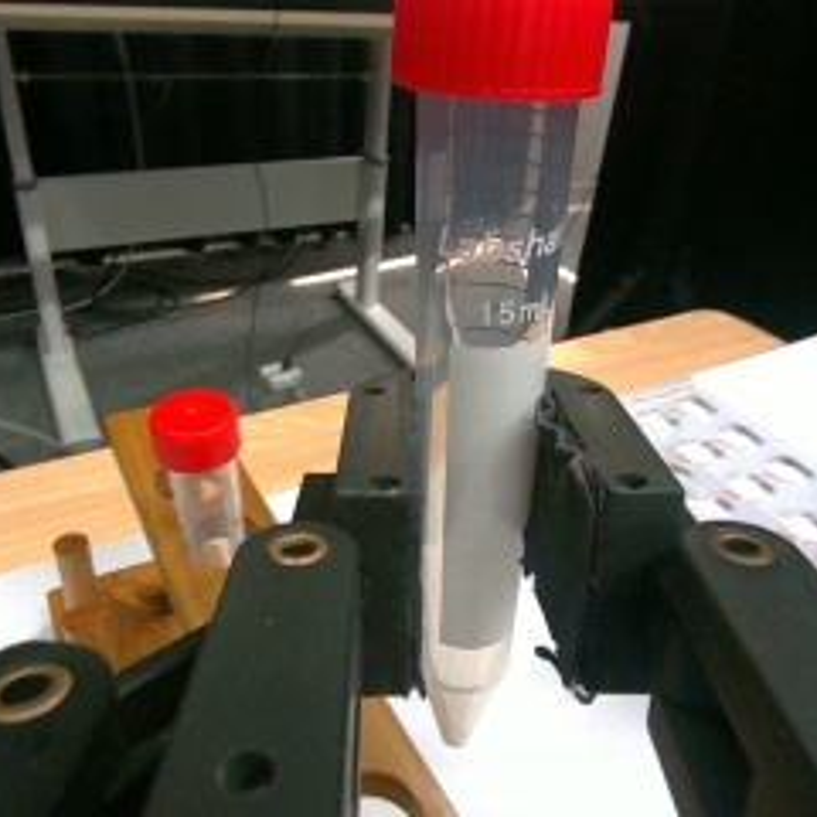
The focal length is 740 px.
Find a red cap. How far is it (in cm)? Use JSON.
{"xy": [488, 49], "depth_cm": 6.4}
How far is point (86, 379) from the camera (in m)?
1.563
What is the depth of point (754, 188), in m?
1.290
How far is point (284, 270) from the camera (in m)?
2.106
